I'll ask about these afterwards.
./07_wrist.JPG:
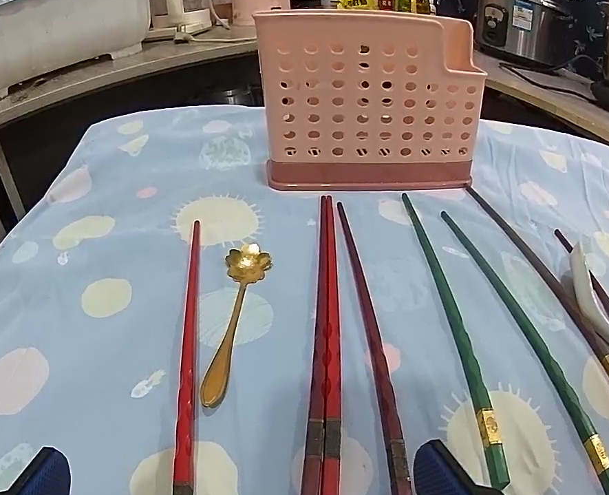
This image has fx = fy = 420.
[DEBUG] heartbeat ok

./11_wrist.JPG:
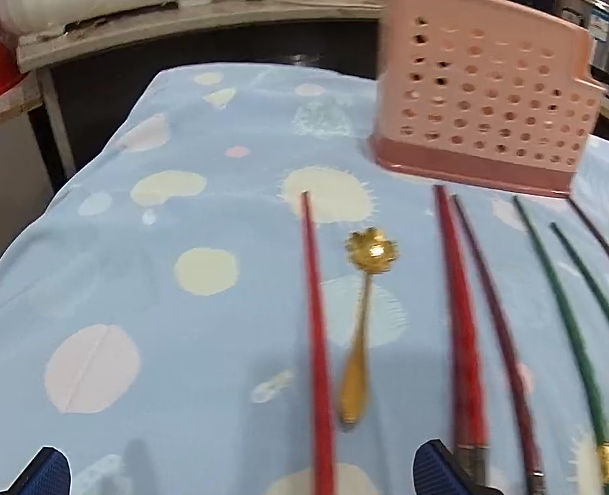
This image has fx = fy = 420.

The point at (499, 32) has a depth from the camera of 9.4 inches.
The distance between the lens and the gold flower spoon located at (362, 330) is 7.6 inches.
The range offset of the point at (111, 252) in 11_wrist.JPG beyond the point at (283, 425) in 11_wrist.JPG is 2.6 inches.
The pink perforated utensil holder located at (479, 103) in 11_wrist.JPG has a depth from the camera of 10.9 inches.
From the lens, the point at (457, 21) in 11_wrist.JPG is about 9.5 inches away.
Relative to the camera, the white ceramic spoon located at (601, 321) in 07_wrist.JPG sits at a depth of 8.7 inches.
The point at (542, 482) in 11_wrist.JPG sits 5.3 inches from the camera.
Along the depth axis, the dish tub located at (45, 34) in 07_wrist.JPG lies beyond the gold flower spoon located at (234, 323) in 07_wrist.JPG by 12.5 inches.
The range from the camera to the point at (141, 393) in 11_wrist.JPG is 6.1 inches.
